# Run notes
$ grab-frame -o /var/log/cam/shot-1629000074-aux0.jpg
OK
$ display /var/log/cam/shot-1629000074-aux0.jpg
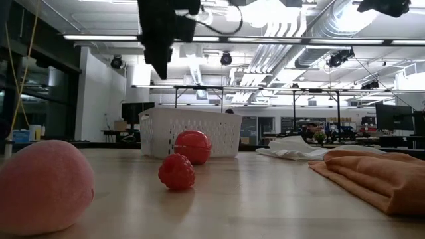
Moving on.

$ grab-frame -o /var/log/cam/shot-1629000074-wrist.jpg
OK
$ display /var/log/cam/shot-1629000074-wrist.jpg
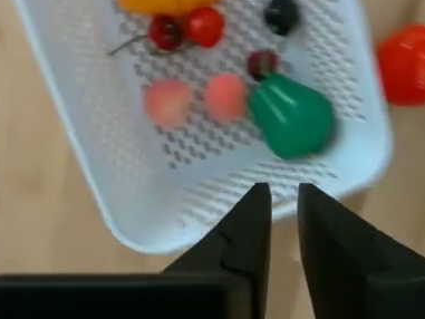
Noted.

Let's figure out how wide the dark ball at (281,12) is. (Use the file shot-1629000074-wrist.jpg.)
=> 2.4 cm
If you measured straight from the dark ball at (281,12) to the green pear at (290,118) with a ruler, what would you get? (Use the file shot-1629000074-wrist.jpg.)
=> 6.9 cm
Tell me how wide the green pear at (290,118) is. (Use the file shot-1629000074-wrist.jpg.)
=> 6.0 cm
